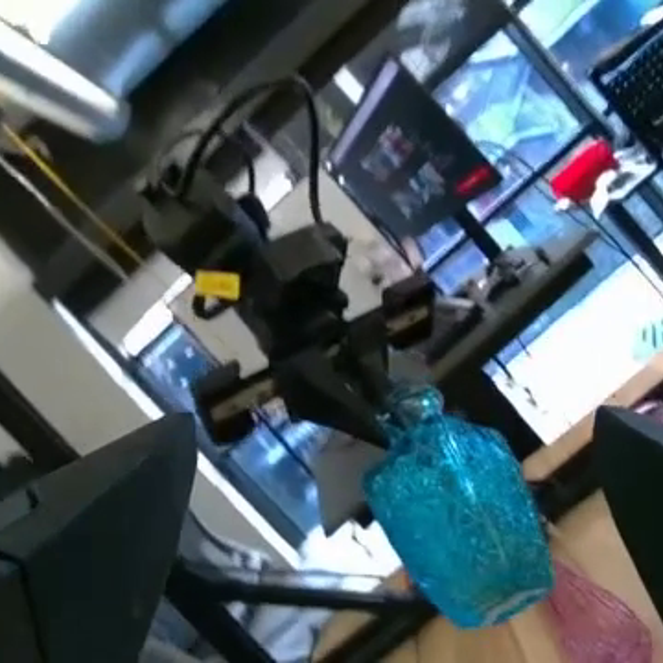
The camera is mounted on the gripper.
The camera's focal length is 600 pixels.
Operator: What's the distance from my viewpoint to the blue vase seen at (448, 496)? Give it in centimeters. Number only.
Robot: 30.7
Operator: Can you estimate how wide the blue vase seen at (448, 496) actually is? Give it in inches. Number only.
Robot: 3.2
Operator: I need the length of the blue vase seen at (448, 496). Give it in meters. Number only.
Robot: 0.130
